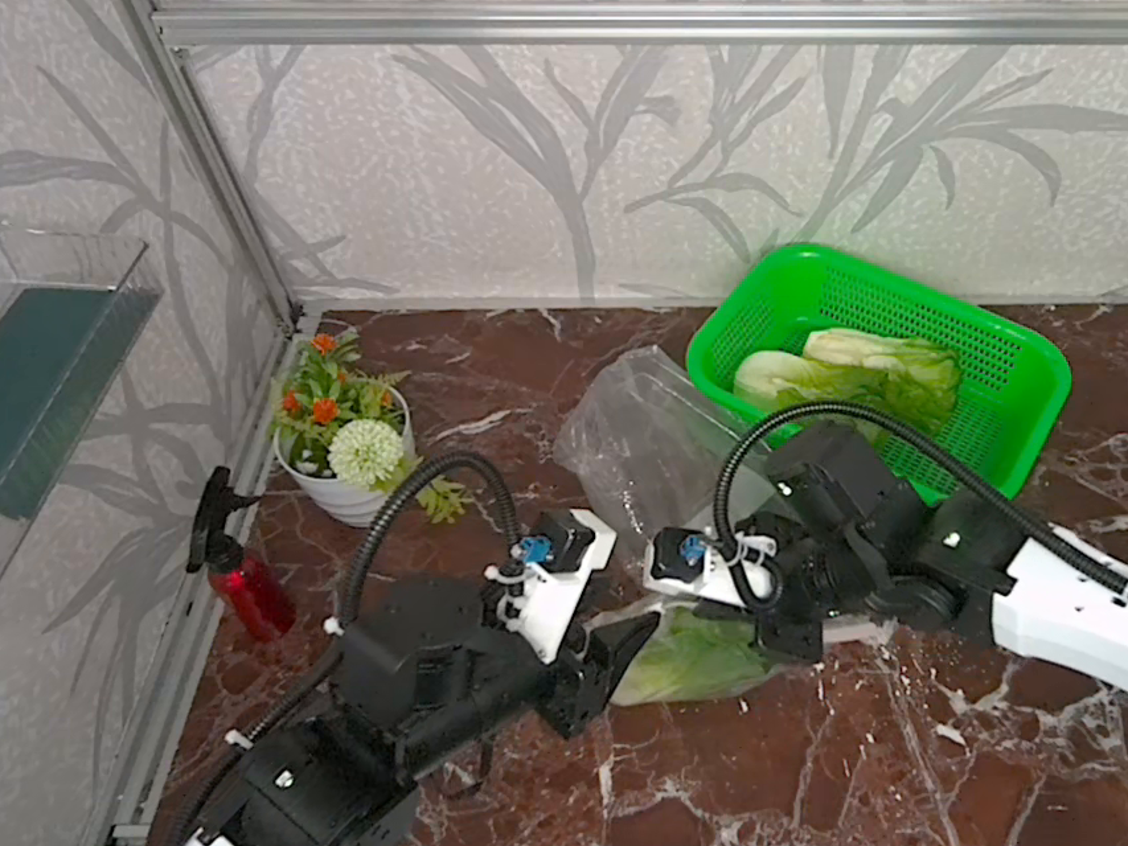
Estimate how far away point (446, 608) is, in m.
0.534
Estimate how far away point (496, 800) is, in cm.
85.1
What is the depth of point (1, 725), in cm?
79.0
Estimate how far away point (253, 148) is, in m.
1.084
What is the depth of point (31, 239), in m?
0.779
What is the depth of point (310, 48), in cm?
99.6
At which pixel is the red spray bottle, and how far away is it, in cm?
(263, 608), 91.6 cm
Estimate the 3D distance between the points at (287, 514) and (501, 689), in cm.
55.2
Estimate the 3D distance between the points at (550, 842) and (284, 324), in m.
0.754
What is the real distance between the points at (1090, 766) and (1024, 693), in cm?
8.1
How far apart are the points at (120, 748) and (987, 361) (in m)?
0.978
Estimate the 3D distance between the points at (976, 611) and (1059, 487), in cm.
57.1
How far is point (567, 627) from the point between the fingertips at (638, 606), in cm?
10.5
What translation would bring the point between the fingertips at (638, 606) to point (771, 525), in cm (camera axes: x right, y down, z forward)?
9.7, -5.9, -0.2
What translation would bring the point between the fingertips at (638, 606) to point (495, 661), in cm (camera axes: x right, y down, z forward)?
-8.1, 1.1, -10.6
